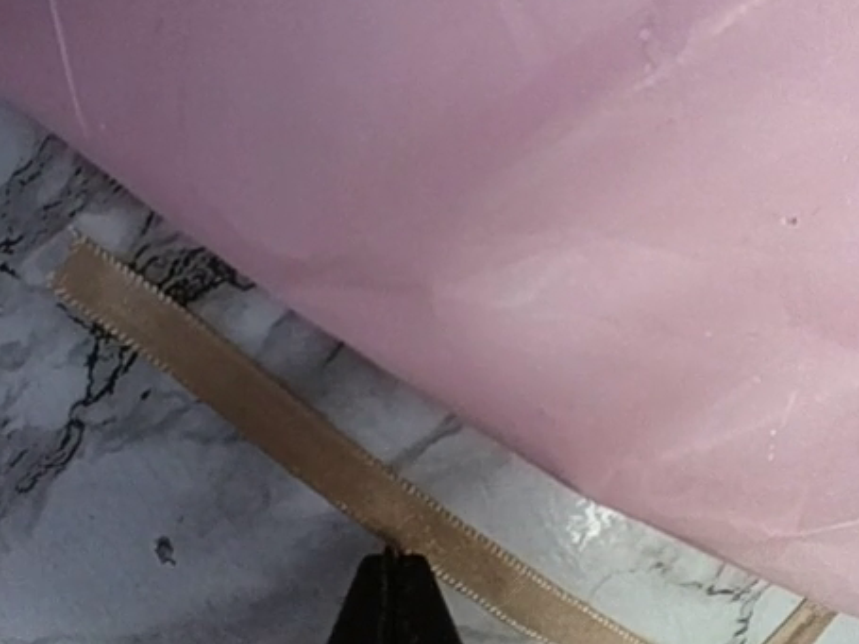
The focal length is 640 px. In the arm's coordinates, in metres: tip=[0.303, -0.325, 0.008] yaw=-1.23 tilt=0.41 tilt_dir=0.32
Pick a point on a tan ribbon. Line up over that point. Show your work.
Tan ribbon: pixel (95, 284)
Where the gripper would land: (395, 574)
Offset right in the picture ≈ -0.047 m
Offset up in the picture ≈ 0.049 m
Picture right, in the arm's axes = (cos(yaw), sin(yaw)) = (cos(-1.23), sin(-1.23)) = (0.334, -0.942)
Picture up, in the arm's axes = (-sin(yaw), cos(yaw)) = (0.942, 0.334)
Move = offset right × picture right + offset up × picture up = -0.047 × (0.334, -0.942) + 0.049 × (0.942, 0.334) = (0.030, 0.061) m
Target = tip + move = (0.303, -0.325) + (0.030, 0.061) = (0.333, -0.264) m
Distance to move = √(0.030² + 0.061²) = 0.068 m
Lined up before moving (within 0.02 m)? 0.068 ≥ 0.02, so no
